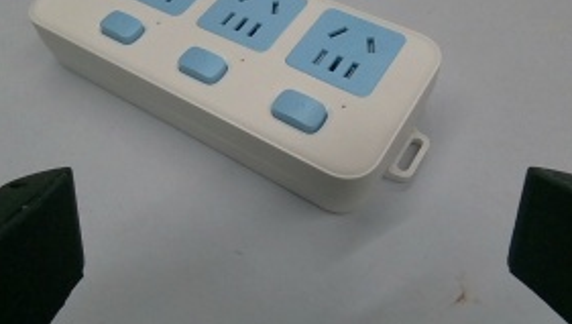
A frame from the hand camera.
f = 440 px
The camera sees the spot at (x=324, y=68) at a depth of 162 millimetres.
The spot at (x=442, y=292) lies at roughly 150 millimetres from the camera.
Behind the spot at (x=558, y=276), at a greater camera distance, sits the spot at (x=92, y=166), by 96 millimetres.
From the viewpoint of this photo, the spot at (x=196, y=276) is 155 millimetres away.
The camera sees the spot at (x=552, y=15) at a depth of 213 millimetres.
